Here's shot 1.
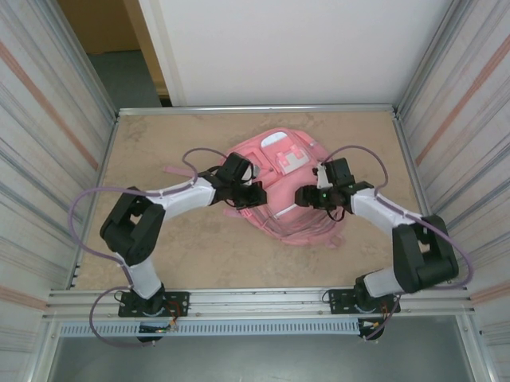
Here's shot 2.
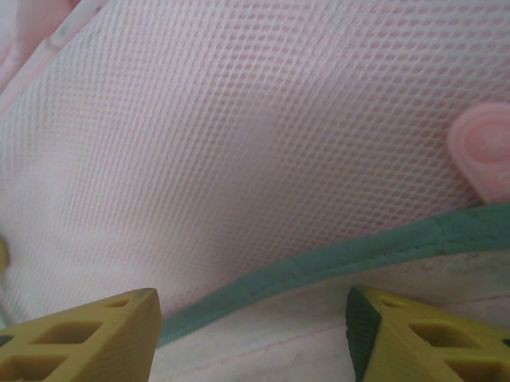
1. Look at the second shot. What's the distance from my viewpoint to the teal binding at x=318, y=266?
3.6 in
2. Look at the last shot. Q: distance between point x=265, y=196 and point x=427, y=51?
2.1 in
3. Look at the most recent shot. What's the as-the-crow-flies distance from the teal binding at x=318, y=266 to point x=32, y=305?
5.2 in
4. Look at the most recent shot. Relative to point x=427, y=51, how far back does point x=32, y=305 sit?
2.8 in
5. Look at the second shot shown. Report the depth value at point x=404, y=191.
3.2 in
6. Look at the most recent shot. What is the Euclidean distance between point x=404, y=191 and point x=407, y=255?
0.7 in
